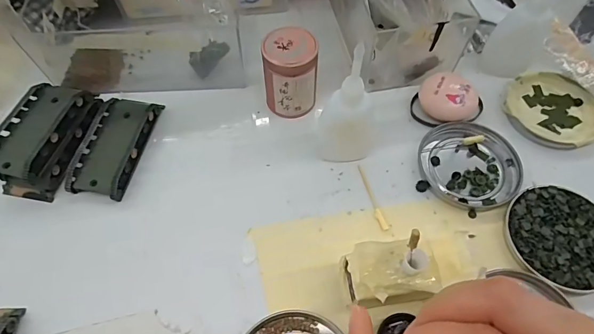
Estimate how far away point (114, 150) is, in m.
0.32
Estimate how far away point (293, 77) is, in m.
0.31
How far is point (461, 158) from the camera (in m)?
0.32
